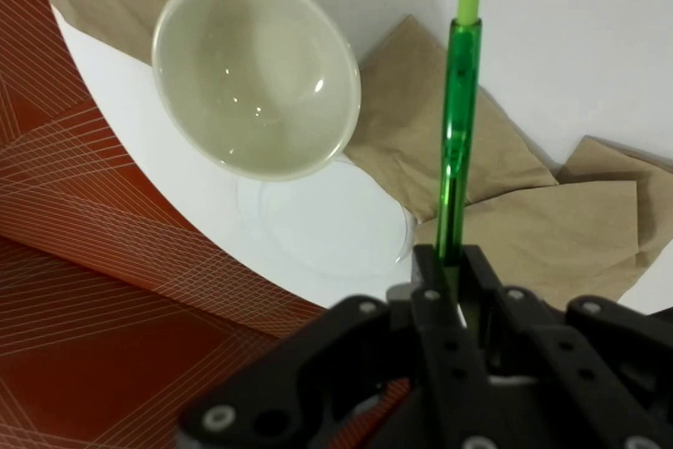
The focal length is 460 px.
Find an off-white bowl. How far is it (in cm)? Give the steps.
Location: (255, 61)
Edge pixels: (158, 90), (359, 90)
Apparent size = 359 - 158 = 201 px
Real size: about 12.8 cm
Distance from the camera = focal length * real size / apparent size = 460 * 12.8 / 201 = 29.3 cm
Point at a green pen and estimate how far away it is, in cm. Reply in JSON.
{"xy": [465, 27], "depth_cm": 12.9}
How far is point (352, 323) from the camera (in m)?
0.11
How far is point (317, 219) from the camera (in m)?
0.40
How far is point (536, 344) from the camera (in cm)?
9.8
